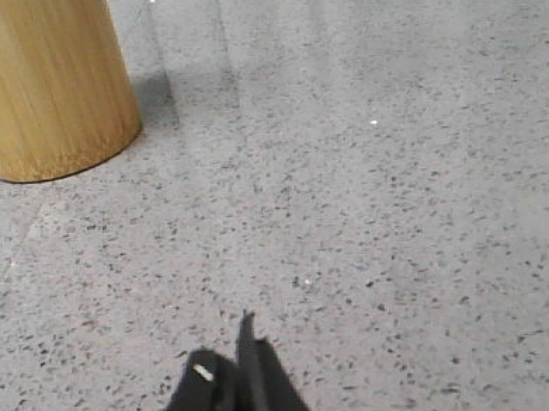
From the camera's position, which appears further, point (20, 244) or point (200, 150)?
point (200, 150)

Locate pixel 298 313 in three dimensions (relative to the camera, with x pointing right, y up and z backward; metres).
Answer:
(0.007, -0.033, -0.214)

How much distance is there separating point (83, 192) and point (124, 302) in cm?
8.7

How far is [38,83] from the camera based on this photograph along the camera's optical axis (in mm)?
293

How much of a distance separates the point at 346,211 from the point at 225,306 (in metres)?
0.062

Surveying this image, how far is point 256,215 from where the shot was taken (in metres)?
0.264

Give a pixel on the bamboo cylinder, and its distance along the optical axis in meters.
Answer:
[7, 24], 0.278 meters

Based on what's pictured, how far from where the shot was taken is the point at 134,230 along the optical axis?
0.882 ft

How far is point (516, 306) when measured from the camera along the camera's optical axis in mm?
202

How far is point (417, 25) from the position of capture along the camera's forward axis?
39.9 cm

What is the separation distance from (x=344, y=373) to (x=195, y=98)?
0.216 metres

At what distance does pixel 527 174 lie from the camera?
0.256 metres

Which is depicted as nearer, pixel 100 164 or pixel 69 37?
pixel 69 37

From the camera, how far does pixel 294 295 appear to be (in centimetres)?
22.1

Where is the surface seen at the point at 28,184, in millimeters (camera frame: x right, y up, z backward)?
(-116, 10, -318)

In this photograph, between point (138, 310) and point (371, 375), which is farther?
point (138, 310)

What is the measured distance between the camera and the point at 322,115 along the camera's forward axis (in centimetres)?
32.5
